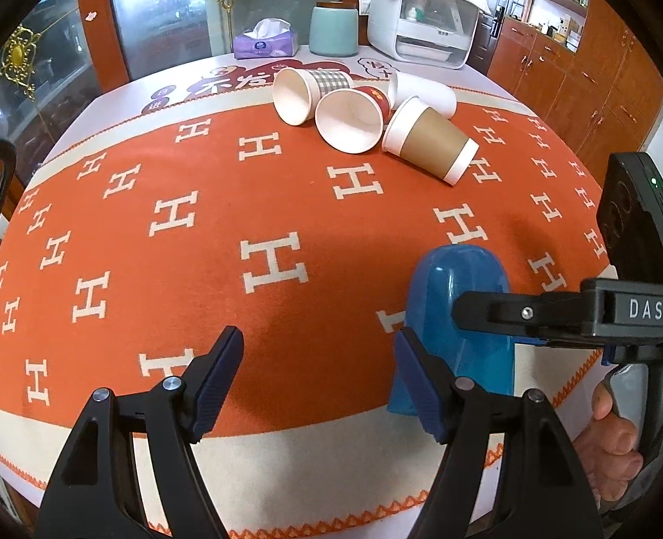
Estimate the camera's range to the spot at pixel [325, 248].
roughly 21 centimeters
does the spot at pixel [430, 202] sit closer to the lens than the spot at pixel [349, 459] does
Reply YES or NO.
NO
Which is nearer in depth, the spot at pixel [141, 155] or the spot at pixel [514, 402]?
the spot at pixel [514, 402]
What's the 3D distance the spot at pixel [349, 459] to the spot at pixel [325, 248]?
roughly 15 centimeters
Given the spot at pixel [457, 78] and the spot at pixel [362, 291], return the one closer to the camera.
the spot at pixel [362, 291]
